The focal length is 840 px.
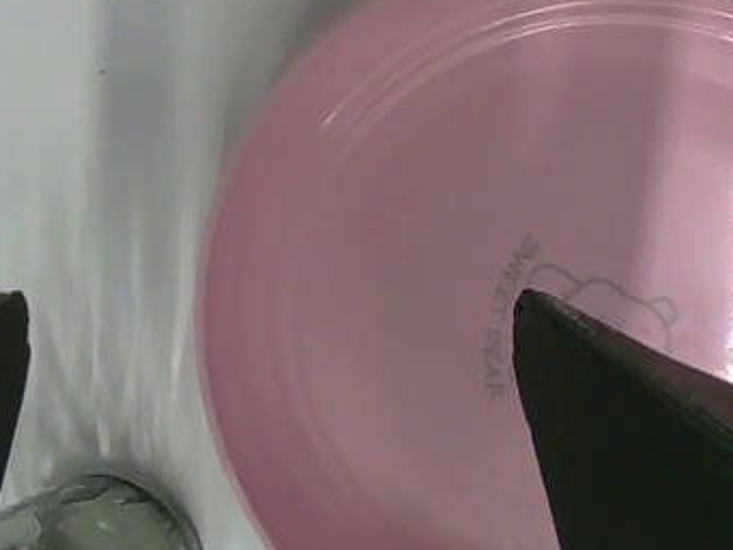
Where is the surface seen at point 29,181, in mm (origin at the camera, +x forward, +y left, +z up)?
(259, 108, 30)

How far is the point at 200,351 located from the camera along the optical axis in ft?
0.734

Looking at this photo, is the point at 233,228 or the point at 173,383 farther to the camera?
the point at 173,383

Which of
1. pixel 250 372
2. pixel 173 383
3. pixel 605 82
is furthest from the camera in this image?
pixel 173 383

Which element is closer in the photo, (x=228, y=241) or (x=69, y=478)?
(x=228, y=241)

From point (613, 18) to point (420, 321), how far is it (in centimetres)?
9.1

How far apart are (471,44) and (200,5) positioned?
0.080 meters

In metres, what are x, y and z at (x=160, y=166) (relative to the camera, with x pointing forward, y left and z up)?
(0.246, 0.062, 0.033)

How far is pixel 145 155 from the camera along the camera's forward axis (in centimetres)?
24.7

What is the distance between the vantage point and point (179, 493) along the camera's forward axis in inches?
10.64

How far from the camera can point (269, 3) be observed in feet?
0.744

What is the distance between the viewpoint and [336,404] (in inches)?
9.57

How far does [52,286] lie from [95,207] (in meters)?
0.032

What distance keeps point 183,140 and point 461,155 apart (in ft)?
0.268

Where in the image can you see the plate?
(566, 299)

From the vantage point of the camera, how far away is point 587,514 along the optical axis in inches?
4.74

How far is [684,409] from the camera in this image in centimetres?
9.5

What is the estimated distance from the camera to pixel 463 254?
0.225m
